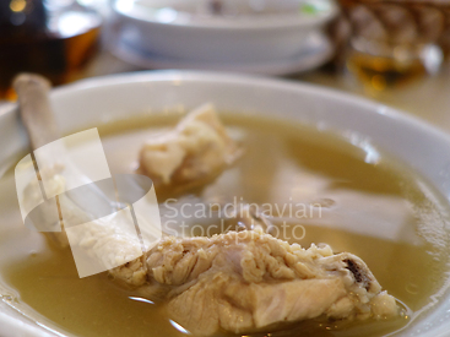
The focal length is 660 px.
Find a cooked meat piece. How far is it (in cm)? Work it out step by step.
Location: (254, 283)
Edges: (109, 271), (394, 300)
Span in the image = sqrt((394 - 109)^2 + (300 - 271)^2) = 286 px
Actual span: about 9.0 cm
Distance = focal length * actual span / span in the image = 660 * 9.0 / 286 = 20.8 cm
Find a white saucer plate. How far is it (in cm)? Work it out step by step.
Location: (265, 66)
Edges: (120, 59), (331, 54)
Span in the image = sqrt((331 - 120)^2 + (59 - 54)^2) = 211 px
Actual span: about 13.2 cm
Distance = focal length * actual span / span in the image = 660 * 13.2 / 211 = 41.3 cm
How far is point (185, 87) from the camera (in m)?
0.33
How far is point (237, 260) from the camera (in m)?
0.21
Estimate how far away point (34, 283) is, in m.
0.23
